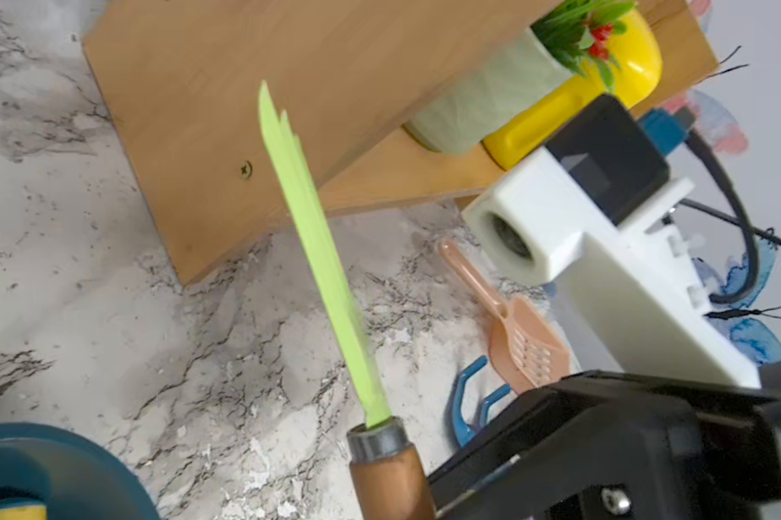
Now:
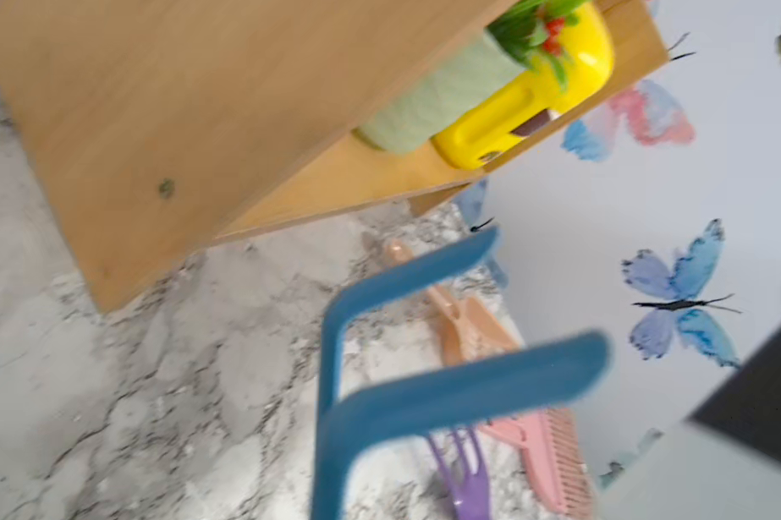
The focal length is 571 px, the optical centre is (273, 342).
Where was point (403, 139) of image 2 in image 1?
[455, 140]
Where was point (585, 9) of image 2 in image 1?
[631, 17]
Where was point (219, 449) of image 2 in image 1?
[280, 413]
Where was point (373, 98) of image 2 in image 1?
[429, 95]
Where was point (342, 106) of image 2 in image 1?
[399, 102]
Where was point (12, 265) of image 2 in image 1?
[109, 237]
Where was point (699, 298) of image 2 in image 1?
[753, 307]
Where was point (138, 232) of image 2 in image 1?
[219, 210]
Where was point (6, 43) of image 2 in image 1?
[110, 49]
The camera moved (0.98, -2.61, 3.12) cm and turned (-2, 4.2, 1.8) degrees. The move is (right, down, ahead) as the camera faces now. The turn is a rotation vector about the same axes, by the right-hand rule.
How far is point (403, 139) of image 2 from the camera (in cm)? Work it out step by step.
In image 1: (455, 140)
Lens distortion: small, but non-square pixels can throw off triangulation
Depth by eye ≈ 36.0 cm
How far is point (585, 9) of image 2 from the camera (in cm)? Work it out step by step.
In image 1: (631, 17)
Lens distortion: small, but non-square pixels can throw off triangulation
Depth by eye ≈ 36.5 cm
